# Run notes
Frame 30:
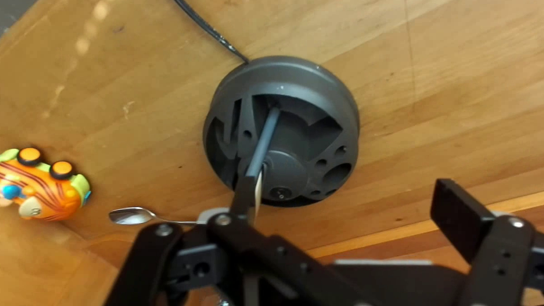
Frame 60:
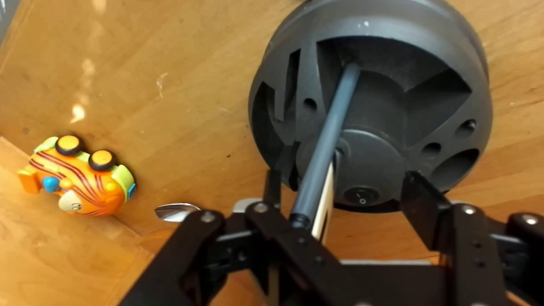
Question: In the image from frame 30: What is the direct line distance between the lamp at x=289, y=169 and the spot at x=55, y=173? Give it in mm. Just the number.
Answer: 352

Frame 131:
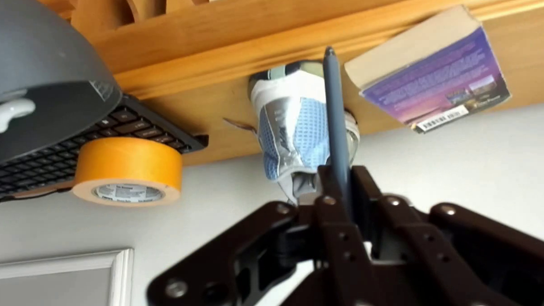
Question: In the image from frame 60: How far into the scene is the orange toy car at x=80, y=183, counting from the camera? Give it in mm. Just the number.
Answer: 397

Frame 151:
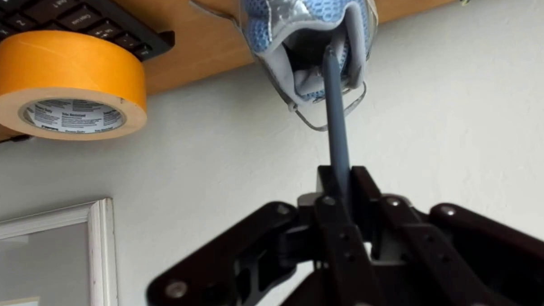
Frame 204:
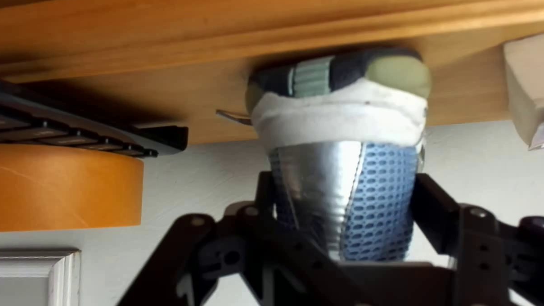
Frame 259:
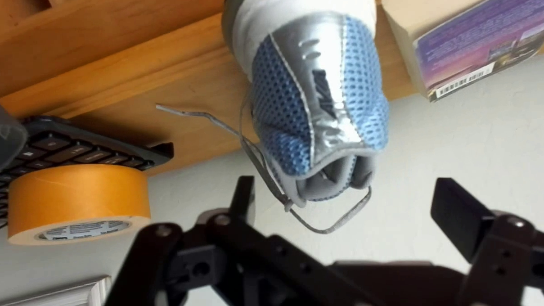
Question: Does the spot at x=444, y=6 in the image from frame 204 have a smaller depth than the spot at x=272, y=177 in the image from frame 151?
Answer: Yes

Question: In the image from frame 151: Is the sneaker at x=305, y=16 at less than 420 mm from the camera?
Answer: Yes

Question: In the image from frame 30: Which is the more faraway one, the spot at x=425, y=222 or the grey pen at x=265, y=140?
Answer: spot at x=425, y=222

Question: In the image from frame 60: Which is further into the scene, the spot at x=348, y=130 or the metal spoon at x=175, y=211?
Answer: metal spoon at x=175, y=211

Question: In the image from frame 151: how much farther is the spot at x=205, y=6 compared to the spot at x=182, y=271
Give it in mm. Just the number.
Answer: 203

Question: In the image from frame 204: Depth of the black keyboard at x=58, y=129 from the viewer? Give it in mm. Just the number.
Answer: 164

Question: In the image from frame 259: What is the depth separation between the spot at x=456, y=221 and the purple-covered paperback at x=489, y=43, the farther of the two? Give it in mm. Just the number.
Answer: 105

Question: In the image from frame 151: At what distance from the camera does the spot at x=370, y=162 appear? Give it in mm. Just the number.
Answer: 394

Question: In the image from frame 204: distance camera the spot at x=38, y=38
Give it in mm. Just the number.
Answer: 143

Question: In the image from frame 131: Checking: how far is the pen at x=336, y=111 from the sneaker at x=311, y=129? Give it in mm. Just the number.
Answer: 95

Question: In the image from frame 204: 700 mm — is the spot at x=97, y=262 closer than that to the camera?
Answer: Yes

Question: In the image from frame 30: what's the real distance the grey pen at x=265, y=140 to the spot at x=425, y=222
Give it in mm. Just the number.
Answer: 295

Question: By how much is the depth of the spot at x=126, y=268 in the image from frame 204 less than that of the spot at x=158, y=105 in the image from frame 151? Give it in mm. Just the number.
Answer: 76

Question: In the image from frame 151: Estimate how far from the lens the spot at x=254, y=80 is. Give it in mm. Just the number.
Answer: 448

